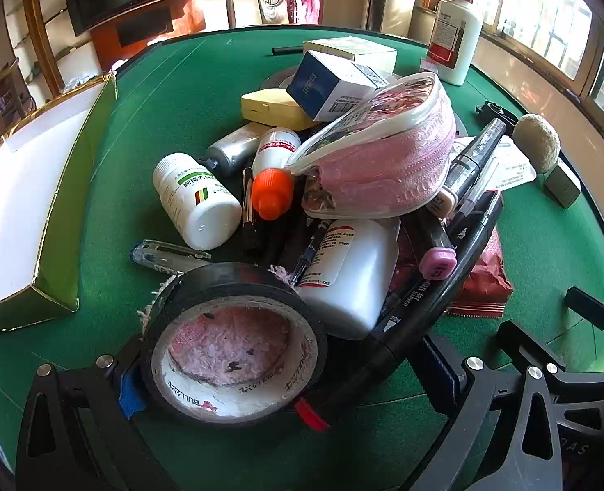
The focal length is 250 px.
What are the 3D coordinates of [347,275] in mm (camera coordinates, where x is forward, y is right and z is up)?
(89, 16, -11)

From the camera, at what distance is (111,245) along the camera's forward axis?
144 mm

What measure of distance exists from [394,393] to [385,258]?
66 mm

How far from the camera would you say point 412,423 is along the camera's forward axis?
0.089 metres

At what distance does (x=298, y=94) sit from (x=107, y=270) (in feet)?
0.575

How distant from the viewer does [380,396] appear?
0.099 meters

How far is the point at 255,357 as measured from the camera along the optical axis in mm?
88

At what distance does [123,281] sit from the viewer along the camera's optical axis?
0.130 meters

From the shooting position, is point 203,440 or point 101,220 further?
point 101,220

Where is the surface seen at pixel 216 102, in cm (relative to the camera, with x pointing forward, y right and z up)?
(25.0, -9.8, 16.7)

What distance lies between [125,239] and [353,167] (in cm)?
15.6

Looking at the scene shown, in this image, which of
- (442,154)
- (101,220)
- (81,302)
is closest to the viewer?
(442,154)

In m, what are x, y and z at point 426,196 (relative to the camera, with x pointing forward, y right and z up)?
(0.088, 0.048, 0.019)

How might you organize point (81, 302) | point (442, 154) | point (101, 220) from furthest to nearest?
1. point (101, 220)
2. point (81, 302)
3. point (442, 154)

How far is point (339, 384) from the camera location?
0.078m

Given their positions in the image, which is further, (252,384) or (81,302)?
(81,302)

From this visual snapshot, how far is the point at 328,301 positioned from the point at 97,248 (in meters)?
0.170

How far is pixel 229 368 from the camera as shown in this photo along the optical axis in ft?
0.280

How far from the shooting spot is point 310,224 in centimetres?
11.9

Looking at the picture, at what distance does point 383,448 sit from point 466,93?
1.547 ft

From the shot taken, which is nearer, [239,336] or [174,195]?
[239,336]

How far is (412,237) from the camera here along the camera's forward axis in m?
0.096

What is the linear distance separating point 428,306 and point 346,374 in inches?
1.52
